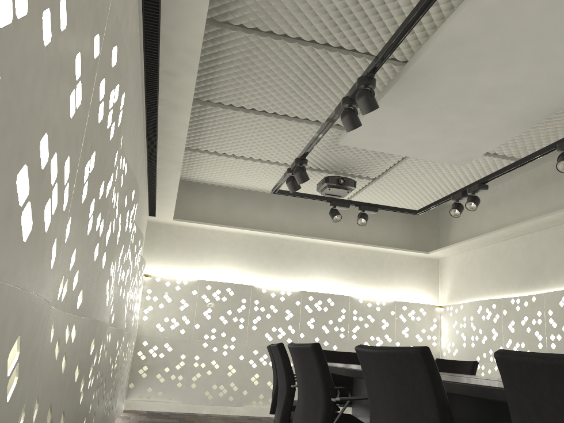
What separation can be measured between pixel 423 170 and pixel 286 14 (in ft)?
8.43

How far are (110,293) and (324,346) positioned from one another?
14.2ft

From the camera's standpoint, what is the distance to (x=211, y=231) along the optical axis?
19.7 ft

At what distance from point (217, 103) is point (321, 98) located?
840 millimetres

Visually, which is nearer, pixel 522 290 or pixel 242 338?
pixel 522 290

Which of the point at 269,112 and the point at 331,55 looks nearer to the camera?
the point at 331,55

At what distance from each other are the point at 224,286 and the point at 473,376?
317 centimetres

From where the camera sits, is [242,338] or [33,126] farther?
[242,338]

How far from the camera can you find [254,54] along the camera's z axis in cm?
323

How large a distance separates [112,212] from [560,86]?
2326mm

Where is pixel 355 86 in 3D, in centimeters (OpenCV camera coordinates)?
(37, -64, 260)

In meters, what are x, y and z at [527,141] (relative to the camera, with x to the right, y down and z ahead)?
(1.98, -0.56, 4.11)

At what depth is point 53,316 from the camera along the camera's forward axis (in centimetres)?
103

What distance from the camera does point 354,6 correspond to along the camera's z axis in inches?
106

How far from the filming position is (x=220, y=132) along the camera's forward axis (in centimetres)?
442

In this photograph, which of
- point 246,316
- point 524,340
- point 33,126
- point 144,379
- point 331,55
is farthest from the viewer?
point 246,316

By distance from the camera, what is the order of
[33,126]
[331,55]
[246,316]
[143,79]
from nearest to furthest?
[33,126] < [143,79] < [331,55] < [246,316]

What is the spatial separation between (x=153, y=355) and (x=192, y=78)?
3787mm

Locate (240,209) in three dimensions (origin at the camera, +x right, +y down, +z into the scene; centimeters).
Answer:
(-50, -3, 616)

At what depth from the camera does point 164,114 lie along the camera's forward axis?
3066 mm

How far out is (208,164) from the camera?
17.2 ft

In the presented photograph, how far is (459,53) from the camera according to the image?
2449 mm

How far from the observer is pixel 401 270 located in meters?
6.47
